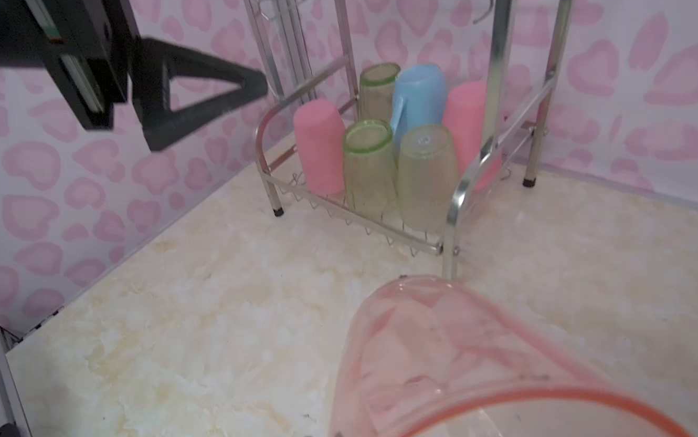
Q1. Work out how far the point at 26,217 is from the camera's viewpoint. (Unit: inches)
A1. 20.8 in, roughly.

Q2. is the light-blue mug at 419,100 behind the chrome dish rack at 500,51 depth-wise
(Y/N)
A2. Y

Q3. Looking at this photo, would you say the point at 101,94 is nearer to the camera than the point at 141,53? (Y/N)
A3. Y

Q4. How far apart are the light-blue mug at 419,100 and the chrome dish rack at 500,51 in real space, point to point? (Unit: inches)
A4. I'd say 7.2 in.

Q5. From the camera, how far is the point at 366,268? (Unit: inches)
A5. Estimated at 18.9 in.

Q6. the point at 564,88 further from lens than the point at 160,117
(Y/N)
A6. Y

